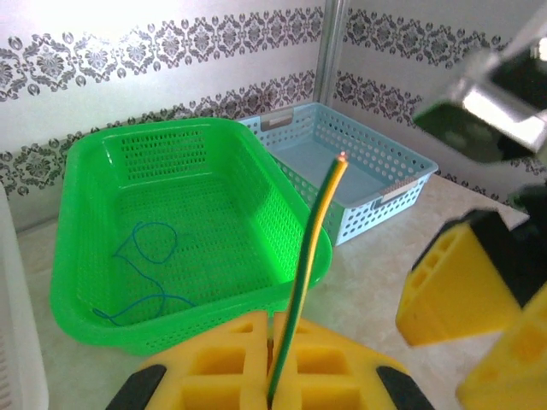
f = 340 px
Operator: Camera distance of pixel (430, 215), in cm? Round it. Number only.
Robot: 55
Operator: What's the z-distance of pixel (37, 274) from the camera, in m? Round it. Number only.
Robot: 0.42
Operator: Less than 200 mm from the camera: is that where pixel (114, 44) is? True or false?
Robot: False.
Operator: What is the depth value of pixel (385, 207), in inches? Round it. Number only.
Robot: 20
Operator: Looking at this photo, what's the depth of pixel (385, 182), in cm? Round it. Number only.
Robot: 60
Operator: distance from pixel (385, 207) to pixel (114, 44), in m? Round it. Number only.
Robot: 0.46
